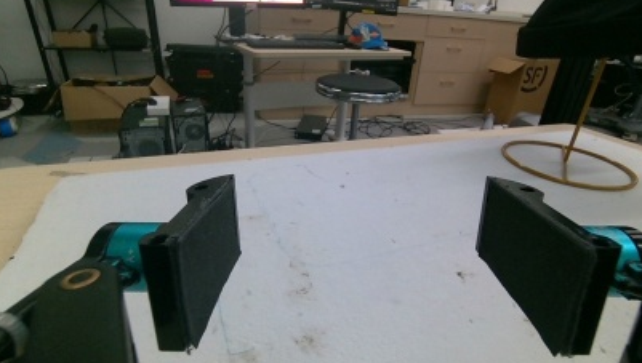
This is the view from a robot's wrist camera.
Tell me if the spot at 599,21 is beyond 5.9 inches from the camera. -> Yep
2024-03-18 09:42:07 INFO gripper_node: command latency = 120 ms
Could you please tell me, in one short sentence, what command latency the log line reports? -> The log line reports a command latency of 120 ms.
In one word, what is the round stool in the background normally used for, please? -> Sitting
depth from camera for pixel 29,13
(in inches) Digits only. -> 86.5
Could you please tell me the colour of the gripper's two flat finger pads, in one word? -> Black
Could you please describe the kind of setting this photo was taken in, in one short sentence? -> It is an indoor room that looks like a lab or workshop.
